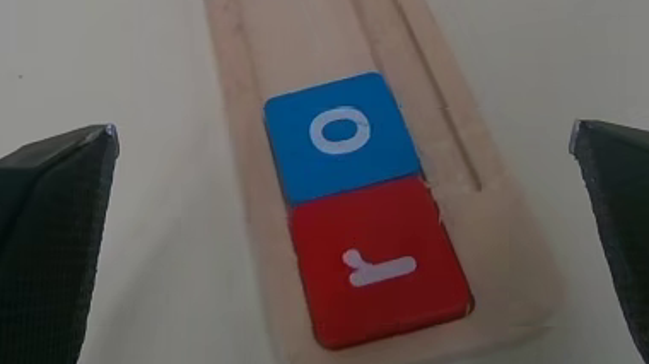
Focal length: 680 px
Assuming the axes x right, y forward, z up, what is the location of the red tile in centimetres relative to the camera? (1.7, 13.0, -3.5)
